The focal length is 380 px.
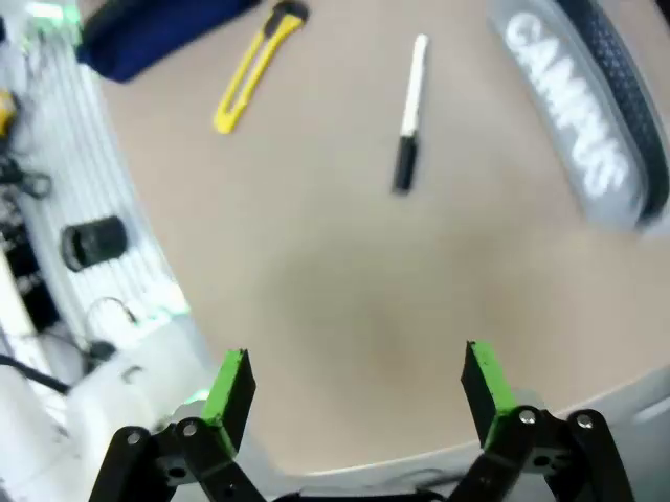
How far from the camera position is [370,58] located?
30.3cm

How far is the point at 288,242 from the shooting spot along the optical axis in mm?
362

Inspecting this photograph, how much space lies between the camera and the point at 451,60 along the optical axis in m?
0.286

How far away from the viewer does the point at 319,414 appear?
402mm

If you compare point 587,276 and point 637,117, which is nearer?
point 637,117

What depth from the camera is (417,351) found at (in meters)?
0.355

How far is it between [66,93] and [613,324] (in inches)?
37.11

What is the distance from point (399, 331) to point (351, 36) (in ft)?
0.914

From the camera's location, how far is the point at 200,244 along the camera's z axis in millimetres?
389

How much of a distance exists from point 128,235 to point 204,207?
0.306m

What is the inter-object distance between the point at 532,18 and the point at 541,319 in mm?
263

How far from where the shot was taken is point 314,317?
0.374 metres

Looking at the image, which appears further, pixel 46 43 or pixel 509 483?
pixel 46 43

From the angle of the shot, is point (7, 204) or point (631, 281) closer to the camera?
point (631, 281)

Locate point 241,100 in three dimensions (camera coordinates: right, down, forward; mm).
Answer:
(-91, -153, 340)

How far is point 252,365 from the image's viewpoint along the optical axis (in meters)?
0.407

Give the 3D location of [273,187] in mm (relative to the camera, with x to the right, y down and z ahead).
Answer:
(-59, -67, 354)
